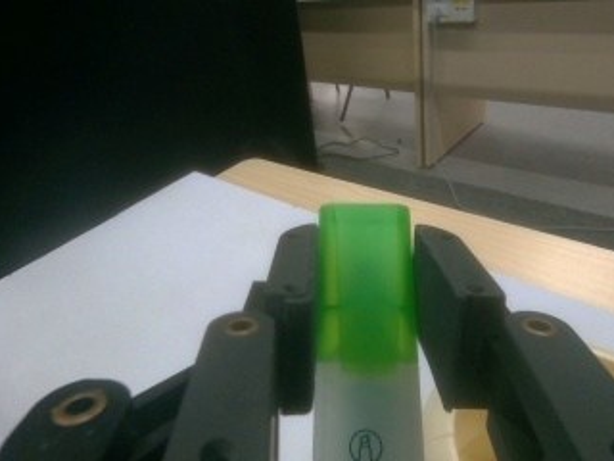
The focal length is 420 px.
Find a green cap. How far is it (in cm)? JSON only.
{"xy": [365, 312], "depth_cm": 9.1}
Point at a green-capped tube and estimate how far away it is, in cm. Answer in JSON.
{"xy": [365, 398], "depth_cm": 8.6}
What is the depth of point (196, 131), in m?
1.19
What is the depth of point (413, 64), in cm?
160.3
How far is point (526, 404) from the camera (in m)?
0.06
